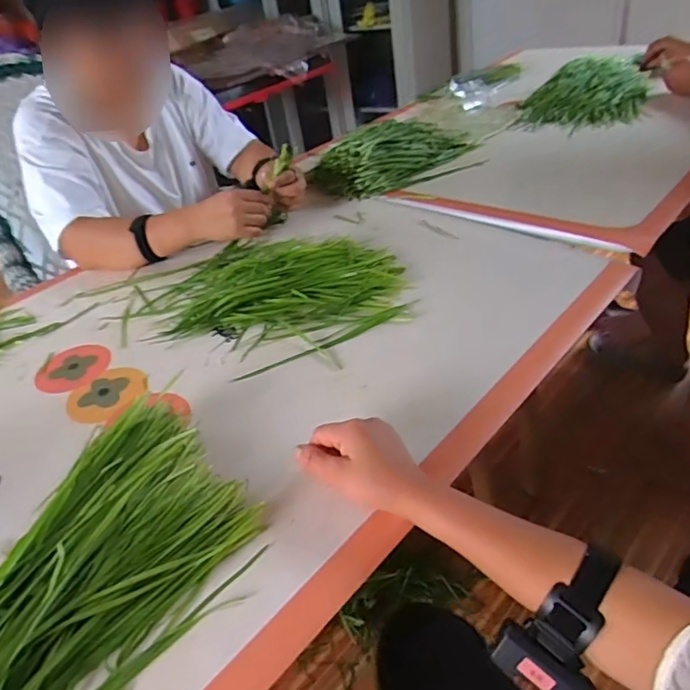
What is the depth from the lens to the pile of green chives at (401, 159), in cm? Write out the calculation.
Edges: (308, 183), (465, 135)
Actual size parallel to the image plane ≈ 32.1 cm
Size in the image = √((465 - 308)² + (183 - 135)²) = 164 px
Focal length ≈ 560 px
Depth = focal length · actual size / size in the image = 560 · 32.1 / 164 = 109.6 cm
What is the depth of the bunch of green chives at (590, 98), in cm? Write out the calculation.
Edges: (518, 104), (644, 104)
Actual size parallel to the image plane ≈ 27.8 cm
Size in the image = 644 - 518 = 126 px
Depth = focal length · actual size / size in the image = 560 · 27.8 / 126 = 123.6 cm
